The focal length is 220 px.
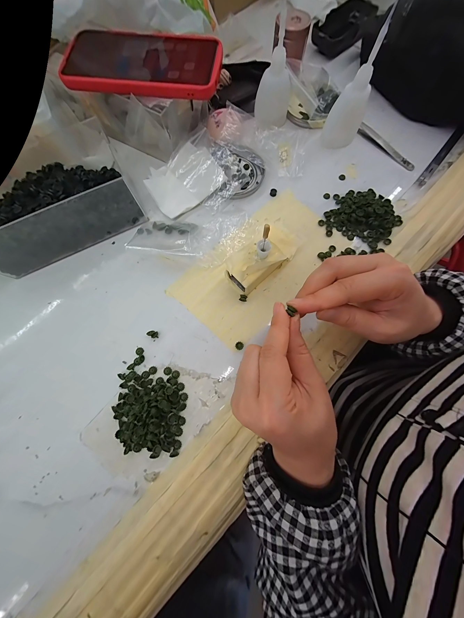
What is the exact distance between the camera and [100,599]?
0.20 m

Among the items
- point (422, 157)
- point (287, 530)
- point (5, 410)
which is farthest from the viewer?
point (422, 157)

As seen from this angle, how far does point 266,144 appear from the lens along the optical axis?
0.29 m

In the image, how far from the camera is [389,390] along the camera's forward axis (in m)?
0.28

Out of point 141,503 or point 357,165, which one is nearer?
point 141,503

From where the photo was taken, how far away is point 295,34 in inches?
10.55

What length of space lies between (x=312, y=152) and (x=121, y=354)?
345 millimetres

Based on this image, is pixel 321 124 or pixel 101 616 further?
pixel 321 124

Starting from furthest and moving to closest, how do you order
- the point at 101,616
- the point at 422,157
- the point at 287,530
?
the point at 422,157
the point at 101,616
the point at 287,530

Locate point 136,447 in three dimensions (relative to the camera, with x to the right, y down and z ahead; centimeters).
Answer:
(-9.1, 13.1, 22.4)

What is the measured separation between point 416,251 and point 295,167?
179 mm

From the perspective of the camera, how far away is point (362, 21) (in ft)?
1.10

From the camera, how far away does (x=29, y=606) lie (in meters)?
0.20

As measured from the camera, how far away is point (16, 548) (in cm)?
21.0

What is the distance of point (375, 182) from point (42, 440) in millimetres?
477

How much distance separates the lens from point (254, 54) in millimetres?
334

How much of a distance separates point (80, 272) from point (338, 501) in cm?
33.7

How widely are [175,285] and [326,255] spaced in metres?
0.18

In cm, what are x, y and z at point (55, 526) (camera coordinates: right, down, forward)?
(-15.8, 19.3, 21.4)

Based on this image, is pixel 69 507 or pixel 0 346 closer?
pixel 69 507

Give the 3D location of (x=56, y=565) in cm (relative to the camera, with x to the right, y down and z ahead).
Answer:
(-15.1, 22.1, 20.9)

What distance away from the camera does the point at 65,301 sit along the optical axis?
261mm

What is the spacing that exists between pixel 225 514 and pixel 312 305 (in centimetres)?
20.2
